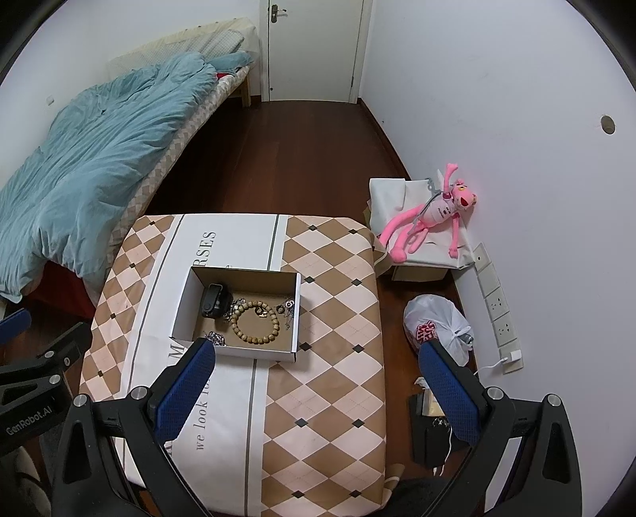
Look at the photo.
The camera is separated from the point at (296, 374) by 0.3m.
The camera is separated from the point at (205, 164) by 1.3m.
The camera is separated from the point at (483, 257) by 0.7m.
The camera is separated from the point at (245, 73) by 1.3m.
The camera is separated from the point at (347, 138) by 1.6m.
The camera is separated from the point at (296, 133) by 1.6m.
The distance between the camera and the point at (142, 358) comes out to 0.3m.
